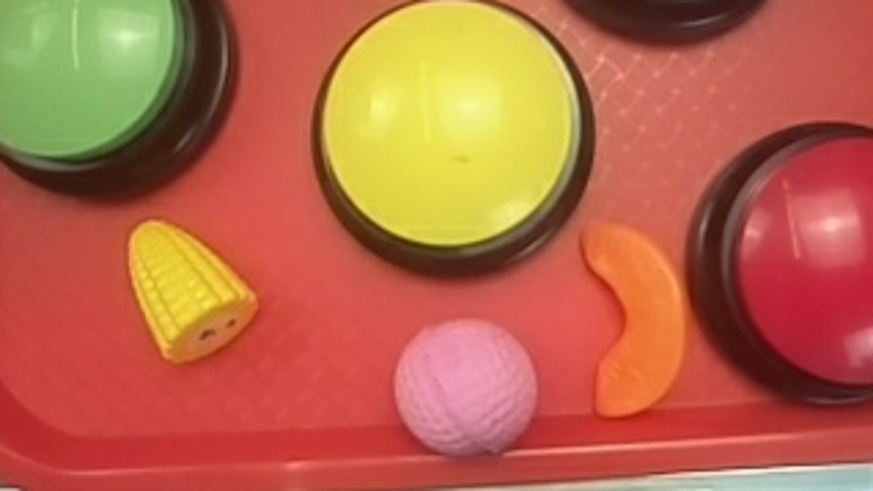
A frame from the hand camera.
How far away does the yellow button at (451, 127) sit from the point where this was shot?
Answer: 256 millimeters
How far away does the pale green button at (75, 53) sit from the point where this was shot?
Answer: 259 millimeters
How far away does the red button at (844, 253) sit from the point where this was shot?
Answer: 252 millimeters
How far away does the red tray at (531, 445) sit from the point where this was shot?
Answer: 276 millimeters
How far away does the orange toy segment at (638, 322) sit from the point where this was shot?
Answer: 281 millimeters
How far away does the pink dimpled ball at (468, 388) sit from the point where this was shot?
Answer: 252 millimeters
